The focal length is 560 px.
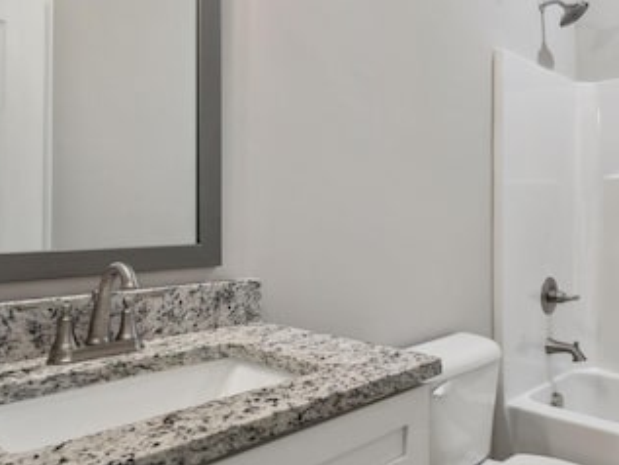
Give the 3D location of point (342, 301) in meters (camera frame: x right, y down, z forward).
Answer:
(0.10, 0.19, 1.56)

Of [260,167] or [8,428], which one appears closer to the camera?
[8,428]

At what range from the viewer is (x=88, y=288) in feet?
3.87

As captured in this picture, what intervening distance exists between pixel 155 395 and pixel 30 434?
0.20 metres

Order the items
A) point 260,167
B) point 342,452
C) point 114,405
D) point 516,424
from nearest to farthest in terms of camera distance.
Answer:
1. point 342,452
2. point 114,405
3. point 260,167
4. point 516,424

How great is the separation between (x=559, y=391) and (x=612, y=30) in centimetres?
167

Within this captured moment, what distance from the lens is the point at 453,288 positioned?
1887mm

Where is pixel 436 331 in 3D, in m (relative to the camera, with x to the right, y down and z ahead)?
(0.43, 0.33, 1.83)

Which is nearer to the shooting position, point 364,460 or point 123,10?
point 364,460

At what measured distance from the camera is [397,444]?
96 cm

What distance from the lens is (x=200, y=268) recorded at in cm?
131

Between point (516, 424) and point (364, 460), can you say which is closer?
point (364, 460)

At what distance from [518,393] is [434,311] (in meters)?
0.57

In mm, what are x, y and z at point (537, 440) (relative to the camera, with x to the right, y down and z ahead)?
(819, 746, 1891)

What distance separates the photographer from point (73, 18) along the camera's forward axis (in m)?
1.19

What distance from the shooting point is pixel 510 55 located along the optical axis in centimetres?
207

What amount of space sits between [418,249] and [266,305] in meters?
0.59

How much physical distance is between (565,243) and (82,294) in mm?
1943

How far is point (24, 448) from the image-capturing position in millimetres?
950

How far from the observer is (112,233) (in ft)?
3.99

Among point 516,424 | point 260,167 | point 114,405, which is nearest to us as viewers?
point 114,405

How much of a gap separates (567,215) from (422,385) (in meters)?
1.69

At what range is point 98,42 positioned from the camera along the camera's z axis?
1221 mm
